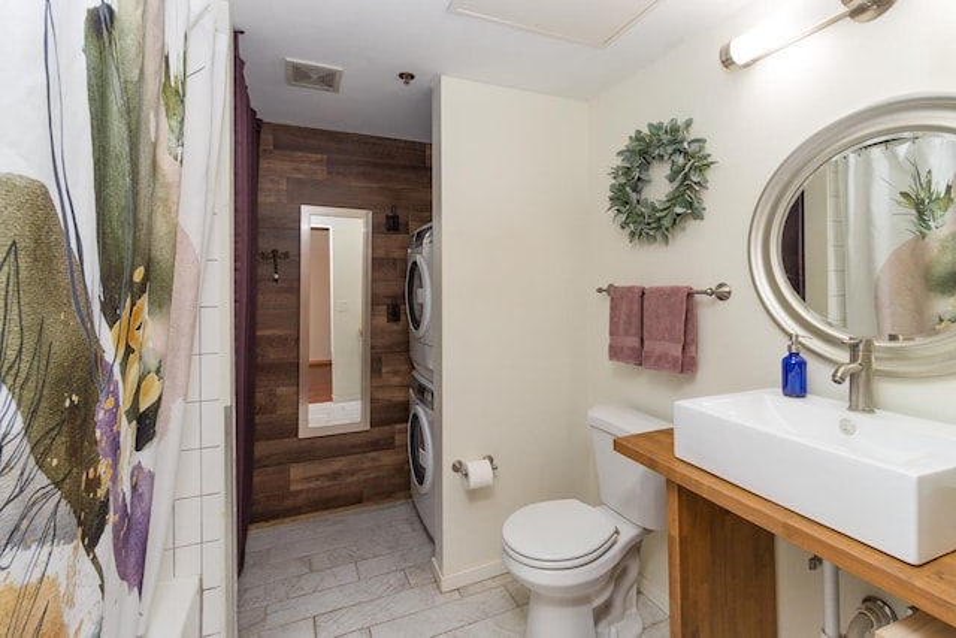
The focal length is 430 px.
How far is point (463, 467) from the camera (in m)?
1.972
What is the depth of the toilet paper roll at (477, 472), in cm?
194.1
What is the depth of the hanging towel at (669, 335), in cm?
166.6
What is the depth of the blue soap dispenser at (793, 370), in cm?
127.7
